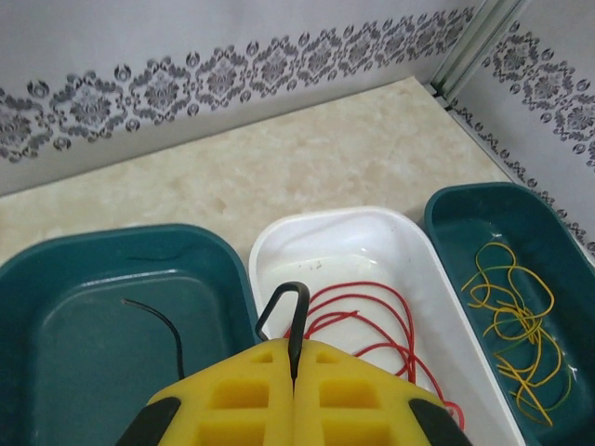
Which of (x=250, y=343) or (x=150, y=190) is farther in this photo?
(x=150, y=190)

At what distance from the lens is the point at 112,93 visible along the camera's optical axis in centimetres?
29.4

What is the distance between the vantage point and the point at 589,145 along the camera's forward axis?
47.5 centimetres

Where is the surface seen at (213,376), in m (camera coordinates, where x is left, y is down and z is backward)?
(0.015, 0.030, -0.072)

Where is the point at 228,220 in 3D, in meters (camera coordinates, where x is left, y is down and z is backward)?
(0.061, -0.005, -0.355)

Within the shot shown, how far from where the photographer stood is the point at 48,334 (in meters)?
0.267

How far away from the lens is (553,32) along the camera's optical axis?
1.511ft

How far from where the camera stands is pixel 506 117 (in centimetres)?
54.8

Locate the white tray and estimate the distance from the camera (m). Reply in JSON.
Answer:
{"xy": [325, 217], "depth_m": 0.308}

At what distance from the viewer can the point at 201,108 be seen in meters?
0.363

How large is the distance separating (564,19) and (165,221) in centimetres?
53.1

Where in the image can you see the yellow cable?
(517, 325)

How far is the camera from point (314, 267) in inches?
13.75

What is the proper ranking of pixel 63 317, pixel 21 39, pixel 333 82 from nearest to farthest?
pixel 21 39 → pixel 63 317 → pixel 333 82

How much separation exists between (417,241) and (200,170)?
0.223 m

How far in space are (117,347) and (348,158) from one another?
1.008ft

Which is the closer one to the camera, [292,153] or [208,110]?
[208,110]

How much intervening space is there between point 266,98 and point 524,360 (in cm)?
37.7

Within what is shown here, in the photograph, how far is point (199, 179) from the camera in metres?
0.370
